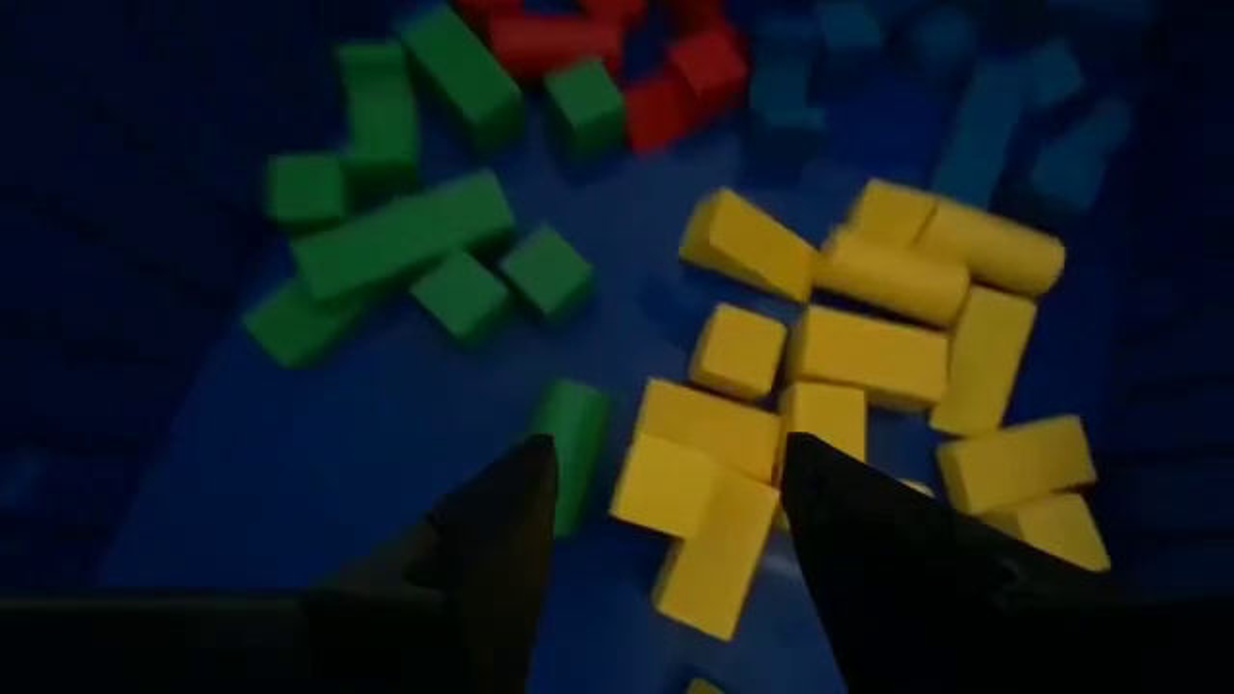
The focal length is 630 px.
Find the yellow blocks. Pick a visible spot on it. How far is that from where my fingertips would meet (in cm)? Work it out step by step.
Where the fingertips would meet: at (679, 461), depth ≈ 11.0 cm
Yellow blocks: at (870, 357), depth ≈ 26.1 cm
Forward = object depth − fingertip depth = 26.1 − 11.0 = 15.1 cm
Right of the fingertips ≈ 9.4 cm
Down from the fingertips ≈ -1.7 cm
Distance = √(forward² + right² + down²) = √(15.1² + 9.4² + (-1.7)²) = 17.9 cm
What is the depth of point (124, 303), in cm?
22.1
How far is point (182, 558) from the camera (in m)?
0.247
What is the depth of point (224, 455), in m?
0.259
